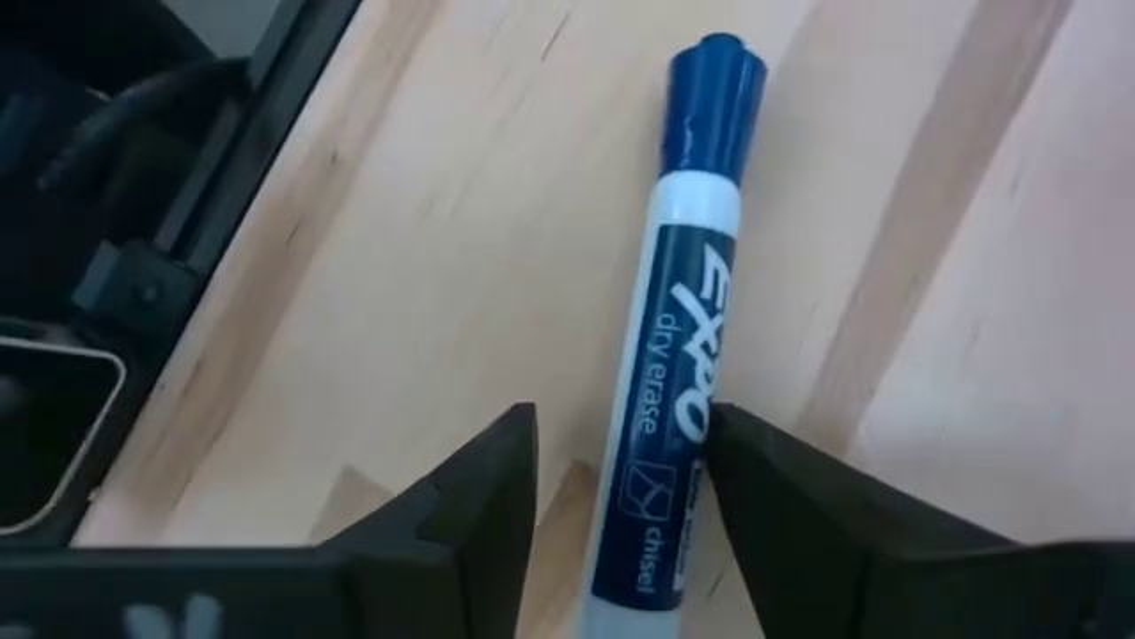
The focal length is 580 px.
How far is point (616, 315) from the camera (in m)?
0.104
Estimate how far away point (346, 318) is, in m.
0.115
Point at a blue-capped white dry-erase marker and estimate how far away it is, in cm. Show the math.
Pixel: (683, 355)
Endpoints: (627, 331), (720, 346)
Size in the image = √((720 - 627)² + (346 - 331)²) = 94 px
True size ≈ 1.4 cm
Depth = focal length × true size / size in the image = 580 × 1.4 / 94 = 8.6 cm
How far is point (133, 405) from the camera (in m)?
0.122
